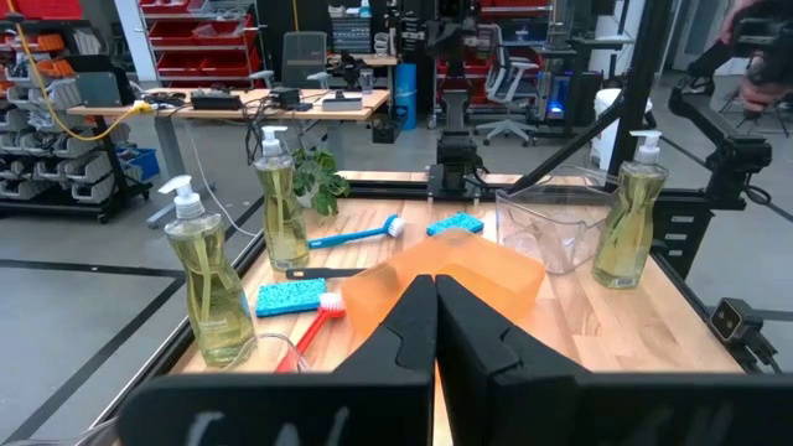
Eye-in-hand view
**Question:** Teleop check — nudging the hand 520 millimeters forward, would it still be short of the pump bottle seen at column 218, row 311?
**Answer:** no

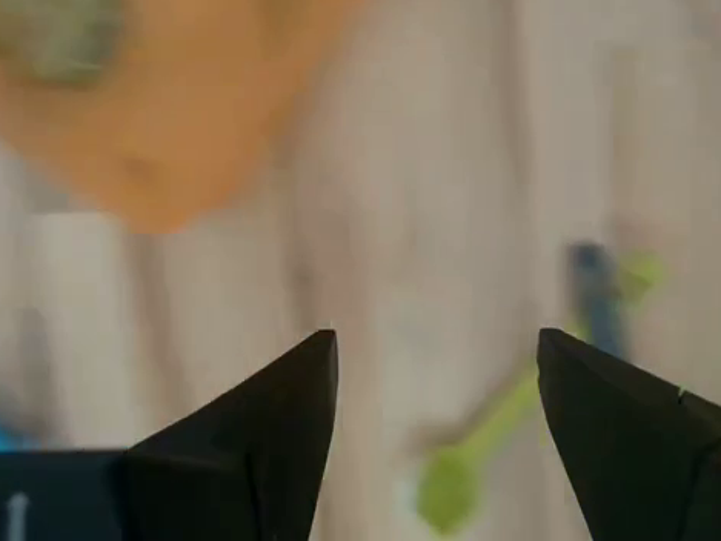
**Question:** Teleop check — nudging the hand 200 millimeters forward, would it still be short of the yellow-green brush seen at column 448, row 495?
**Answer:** no

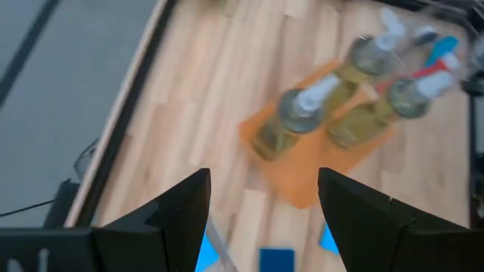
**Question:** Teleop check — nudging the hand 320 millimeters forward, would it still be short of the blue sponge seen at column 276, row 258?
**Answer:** no

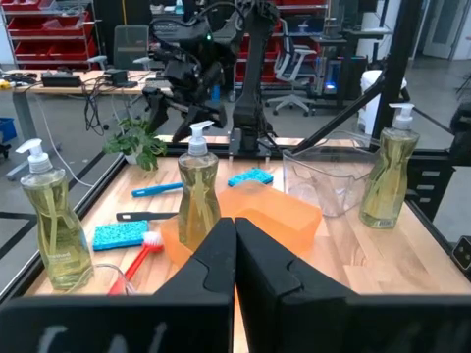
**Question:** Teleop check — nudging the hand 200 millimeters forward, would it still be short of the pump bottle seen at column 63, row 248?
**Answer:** yes

